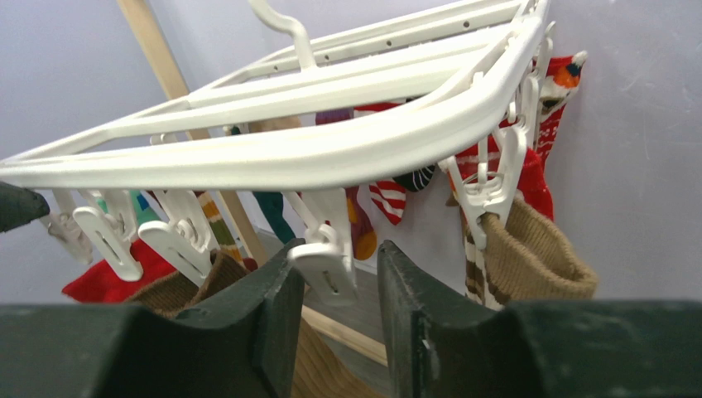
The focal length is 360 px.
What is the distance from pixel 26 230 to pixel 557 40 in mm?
832

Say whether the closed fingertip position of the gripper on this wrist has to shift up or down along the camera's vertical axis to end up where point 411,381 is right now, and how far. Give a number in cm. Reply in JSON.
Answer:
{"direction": "down", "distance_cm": 1.9}

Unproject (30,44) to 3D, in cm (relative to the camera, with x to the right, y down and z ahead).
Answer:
(-50.3, -25.3, 56.4)

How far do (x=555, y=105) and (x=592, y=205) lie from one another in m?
0.147

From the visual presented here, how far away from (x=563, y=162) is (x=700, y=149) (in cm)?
11.5

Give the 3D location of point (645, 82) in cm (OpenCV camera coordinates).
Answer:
(28.2, -11.4, 33.4)

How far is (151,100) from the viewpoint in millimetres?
723

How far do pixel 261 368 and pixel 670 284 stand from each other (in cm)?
53.9

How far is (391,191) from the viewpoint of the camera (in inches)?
20.79

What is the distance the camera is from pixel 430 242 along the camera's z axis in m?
0.591

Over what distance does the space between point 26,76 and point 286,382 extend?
726 mm

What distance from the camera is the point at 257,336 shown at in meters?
0.071

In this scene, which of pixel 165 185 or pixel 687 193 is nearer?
pixel 165 185

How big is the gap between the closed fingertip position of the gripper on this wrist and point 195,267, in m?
0.103

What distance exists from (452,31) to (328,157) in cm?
24.9

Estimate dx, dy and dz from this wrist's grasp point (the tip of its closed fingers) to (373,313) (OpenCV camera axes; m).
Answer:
(0.051, 0.178, 0.491)

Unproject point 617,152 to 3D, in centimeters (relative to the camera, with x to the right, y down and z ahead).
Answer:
(29.1, -5.5, 37.9)

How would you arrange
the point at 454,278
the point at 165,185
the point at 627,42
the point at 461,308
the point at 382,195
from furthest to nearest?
the point at 454,278 → the point at 382,195 → the point at 627,42 → the point at 165,185 → the point at 461,308

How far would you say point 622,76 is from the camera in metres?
0.342

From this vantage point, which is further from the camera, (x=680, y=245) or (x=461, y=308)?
(x=680, y=245)

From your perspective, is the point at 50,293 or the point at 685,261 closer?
the point at 685,261

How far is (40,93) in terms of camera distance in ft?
1.922

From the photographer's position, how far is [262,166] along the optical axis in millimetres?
114

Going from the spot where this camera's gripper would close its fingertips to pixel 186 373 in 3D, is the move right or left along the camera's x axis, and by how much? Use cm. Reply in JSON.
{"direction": "left", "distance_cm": 1.8}

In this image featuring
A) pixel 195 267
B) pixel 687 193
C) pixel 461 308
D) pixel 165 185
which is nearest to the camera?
pixel 461 308

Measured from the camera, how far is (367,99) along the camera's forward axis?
0.627 feet

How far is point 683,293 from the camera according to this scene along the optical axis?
420 mm
